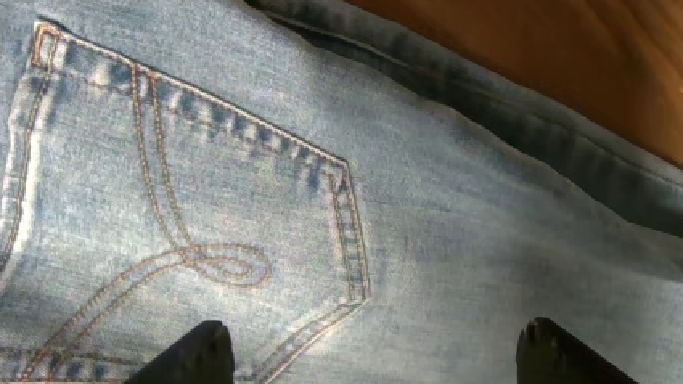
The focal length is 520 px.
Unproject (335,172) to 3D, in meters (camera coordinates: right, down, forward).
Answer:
(-0.002, -0.008, 0.207)

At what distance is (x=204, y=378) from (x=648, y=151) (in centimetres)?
23.3

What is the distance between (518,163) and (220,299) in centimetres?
13.4

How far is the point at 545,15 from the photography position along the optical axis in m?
0.222

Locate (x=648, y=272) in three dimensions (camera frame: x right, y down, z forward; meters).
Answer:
(0.144, 0.038, 0.237)

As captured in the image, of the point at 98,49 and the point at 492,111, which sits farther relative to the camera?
the point at 492,111

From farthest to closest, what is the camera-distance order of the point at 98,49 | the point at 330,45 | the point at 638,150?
the point at 638,150 > the point at 330,45 > the point at 98,49

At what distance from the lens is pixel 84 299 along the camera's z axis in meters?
0.219

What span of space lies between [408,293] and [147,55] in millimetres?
142

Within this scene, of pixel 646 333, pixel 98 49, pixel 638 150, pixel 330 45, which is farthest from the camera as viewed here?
pixel 646 333

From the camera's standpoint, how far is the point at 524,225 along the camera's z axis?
230 millimetres

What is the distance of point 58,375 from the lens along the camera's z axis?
0.680 ft

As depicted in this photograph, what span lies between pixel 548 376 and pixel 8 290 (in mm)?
207

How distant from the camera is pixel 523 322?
25.3 cm

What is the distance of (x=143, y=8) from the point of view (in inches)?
6.71

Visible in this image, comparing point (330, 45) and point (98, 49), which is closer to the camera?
point (98, 49)

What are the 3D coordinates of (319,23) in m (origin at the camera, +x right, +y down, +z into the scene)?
(-0.009, -0.068, 0.209)

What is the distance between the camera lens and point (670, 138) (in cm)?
23.8

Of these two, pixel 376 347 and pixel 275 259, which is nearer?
pixel 275 259

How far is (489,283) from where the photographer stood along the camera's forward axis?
243 mm

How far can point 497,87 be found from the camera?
221 millimetres

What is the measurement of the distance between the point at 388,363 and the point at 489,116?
12.1 cm

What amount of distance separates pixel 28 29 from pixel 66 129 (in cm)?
3.4
